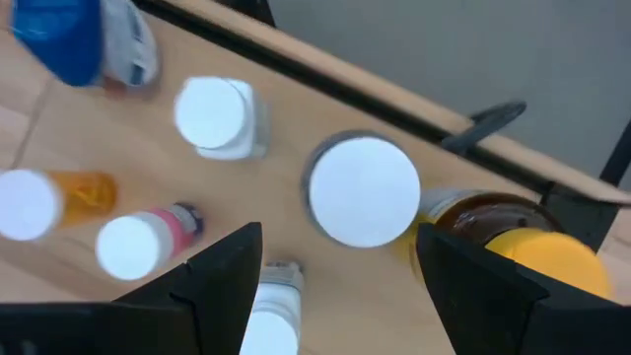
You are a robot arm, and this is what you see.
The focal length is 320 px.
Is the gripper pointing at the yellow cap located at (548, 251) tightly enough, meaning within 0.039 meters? no
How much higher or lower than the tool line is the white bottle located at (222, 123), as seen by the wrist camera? 0.023 meters up
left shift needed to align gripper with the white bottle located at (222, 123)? yes
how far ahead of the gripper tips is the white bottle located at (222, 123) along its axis 0.082 meters
